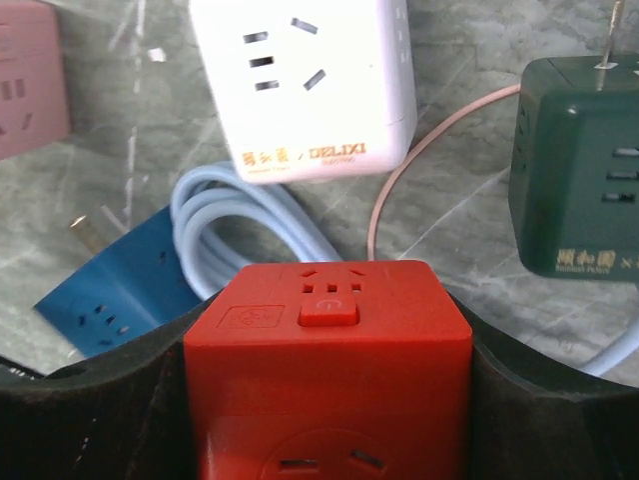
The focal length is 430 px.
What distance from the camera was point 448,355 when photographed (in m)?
0.08

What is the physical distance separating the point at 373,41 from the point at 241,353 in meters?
0.09

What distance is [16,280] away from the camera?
29.1cm

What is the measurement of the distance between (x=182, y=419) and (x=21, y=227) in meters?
0.23

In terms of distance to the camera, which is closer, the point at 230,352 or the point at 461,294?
the point at 230,352

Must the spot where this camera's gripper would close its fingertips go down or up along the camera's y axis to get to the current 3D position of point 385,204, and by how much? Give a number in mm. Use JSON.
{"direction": "up", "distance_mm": 34}

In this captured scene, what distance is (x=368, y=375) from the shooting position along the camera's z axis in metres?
0.08

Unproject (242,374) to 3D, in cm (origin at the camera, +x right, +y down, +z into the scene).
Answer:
(-1.5, 2.6, 8.6)

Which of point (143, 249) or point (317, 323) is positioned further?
point (143, 249)

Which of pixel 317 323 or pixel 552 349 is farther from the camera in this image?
pixel 552 349

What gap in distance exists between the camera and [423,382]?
8.4 cm

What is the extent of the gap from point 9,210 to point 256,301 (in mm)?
230

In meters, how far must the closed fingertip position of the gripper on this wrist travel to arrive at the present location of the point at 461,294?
0.08

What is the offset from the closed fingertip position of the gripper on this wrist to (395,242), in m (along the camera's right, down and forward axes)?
(0.029, -0.017, 0.051)

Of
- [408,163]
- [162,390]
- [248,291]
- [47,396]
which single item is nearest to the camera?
[47,396]

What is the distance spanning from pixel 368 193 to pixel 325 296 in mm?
102

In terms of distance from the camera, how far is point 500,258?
18.9cm

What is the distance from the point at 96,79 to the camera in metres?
0.21

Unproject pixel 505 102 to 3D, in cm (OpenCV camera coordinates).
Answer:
(7.1, -5.2, 15.9)

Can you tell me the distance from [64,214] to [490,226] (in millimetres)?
226

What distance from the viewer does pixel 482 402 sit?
0.08 meters

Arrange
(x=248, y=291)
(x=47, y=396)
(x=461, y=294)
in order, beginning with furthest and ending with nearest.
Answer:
1. (x=461, y=294)
2. (x=248, y=291)
3. (x=47, y=396)

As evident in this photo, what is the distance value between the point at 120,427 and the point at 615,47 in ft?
0.59

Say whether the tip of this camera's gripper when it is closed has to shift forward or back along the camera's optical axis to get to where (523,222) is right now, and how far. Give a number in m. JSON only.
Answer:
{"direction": "back", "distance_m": 0.022}

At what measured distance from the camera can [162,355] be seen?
0.09m

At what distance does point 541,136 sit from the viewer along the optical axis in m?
0.11

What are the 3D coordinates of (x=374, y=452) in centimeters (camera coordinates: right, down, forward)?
(1.1, 4.3, 8.6)
